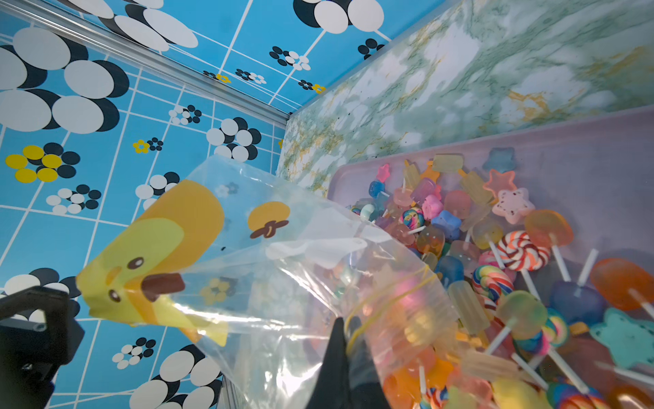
Question: camera distance: the spot at (217, 66) less than the spot at (398, 158)?
Answer: No.

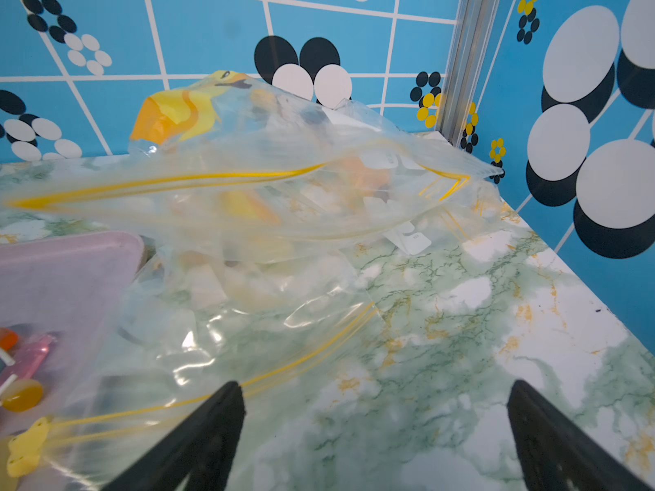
Question: camera distance: the spot at (189, 26) less than the spot at (432, 87)?
Answer: Yes.

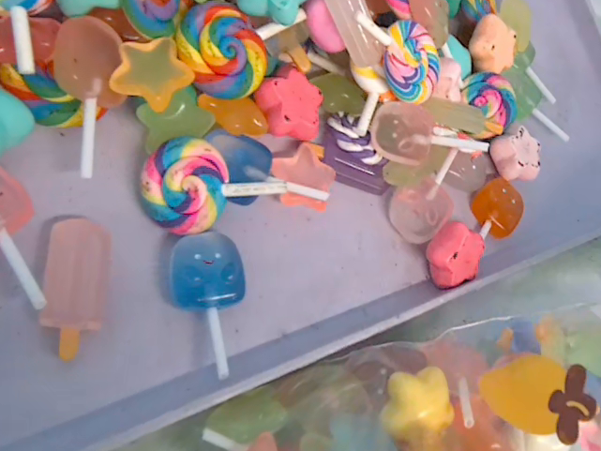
Question: camera distance: the spot at (271, 441) less than the spot at (269, 111)?
Answer: Yes.

